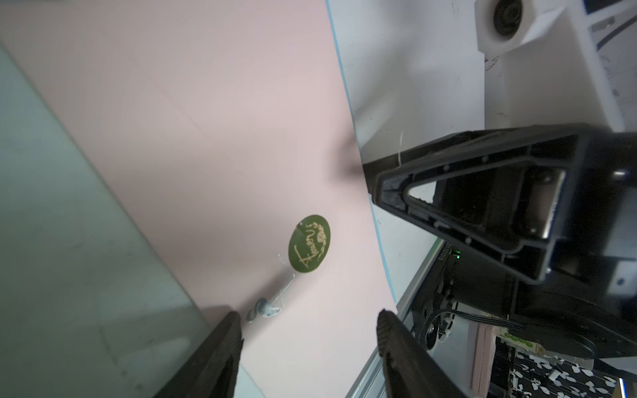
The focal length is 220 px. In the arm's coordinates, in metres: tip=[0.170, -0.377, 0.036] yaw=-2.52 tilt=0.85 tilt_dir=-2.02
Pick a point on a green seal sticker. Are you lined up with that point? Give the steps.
Green seal sticker: at (309, 243)
Where the gripper would land if lowered straight down: (280, 298)
Gap right in the picture ≈ 0.019 m
Gap up in the picture ≈ 0.022 m
Picture right, in the arm's axes = (cos(yaw), sin(yaw)) = (cos(-2.52), sin(-2.52)) = (-0.813, -0.582)
Picture up, in the arm's axes = (-sin(yaw), cos(yaw)) = (0.582, -0.813)
Move = gap right · picture right + gap up · picture up = 0.019 · (-0.813, -0.582) + 0.022 · (0.582, -0.813) = (-0.003, -0.029) m
New position = tip + move = (0.170, -0.377) + (-0.003, -0.029) = (0.167, -0.406) m
Distance to move = √((-0.003)² + (-0.029)²) = 0.029 m
Lined up (within 0.02 m)? 0.029 ≥ 0.02, so no
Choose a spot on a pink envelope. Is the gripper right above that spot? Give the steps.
Pink envelope: at (207, 138)
Where the gripper would land if lowered straight down: (280, 298)
Gap right in the picture ≈ -0.033 m
Gap up in the picture ≈ 0.071 m
Picture right, in the arm's axes = (cos(yaw), sin(yaw)) = (cos(-2.52), sin(-2.52)) = (-0.813, -0.582)
Picture up, in the arm's axes = (-sin(yaw), cos(yaw)) = (0.582, -0.813)
Move = gap right · picture right + gap up · picture up = -0.033 · (-0.813, -0.582) + 0.071 · (0.582, -0.813) = (0.068, -0.039) m
New position = tip + move = (0.170, -0.377) + (0.068, -0.039) = (0.238, -0.416) m
Distance to move = √(0.068² + (-0.039)²) = 0.078 m
Lined up (within 0.02 m)? 0.078 ≥ 0.02, so no
